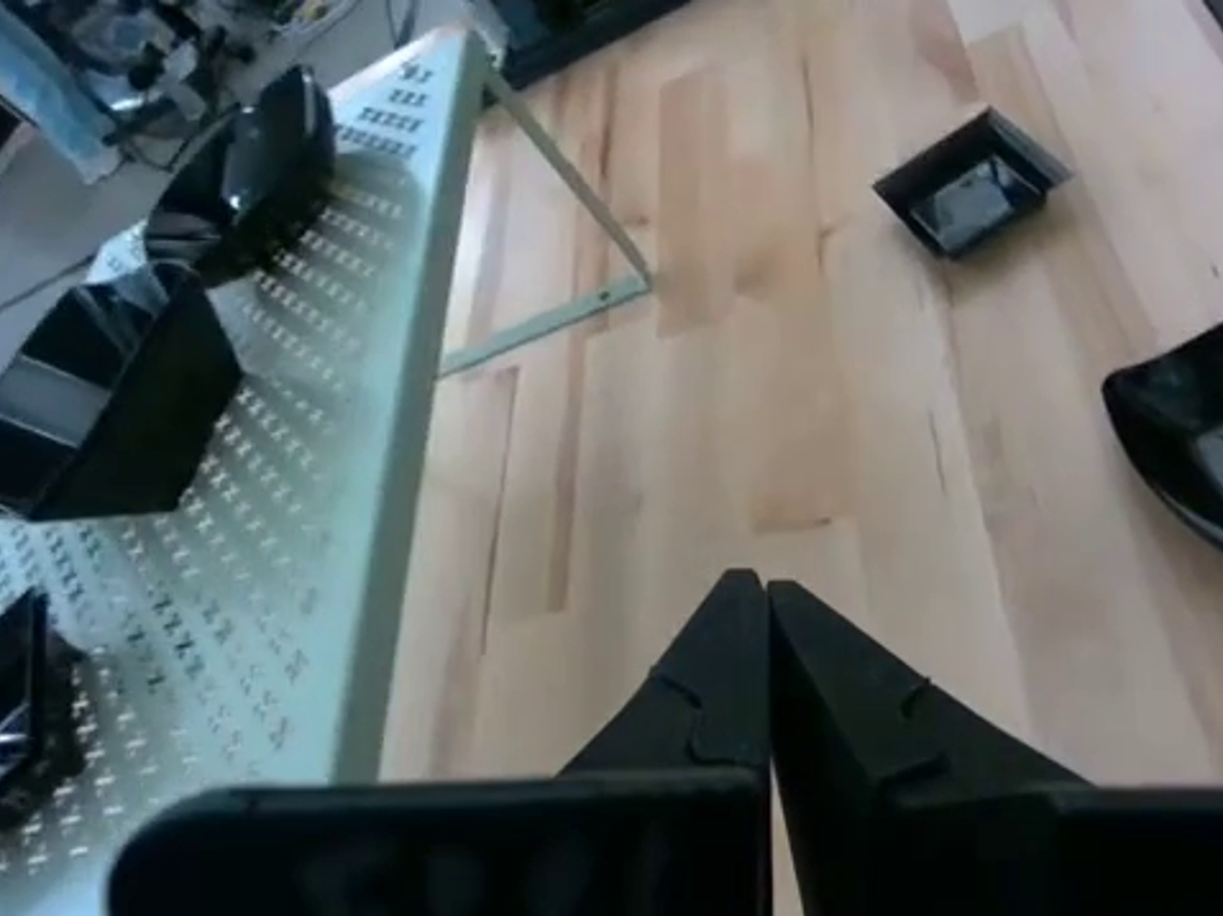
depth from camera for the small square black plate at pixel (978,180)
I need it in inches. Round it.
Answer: 14
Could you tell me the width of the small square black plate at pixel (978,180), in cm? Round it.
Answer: 6
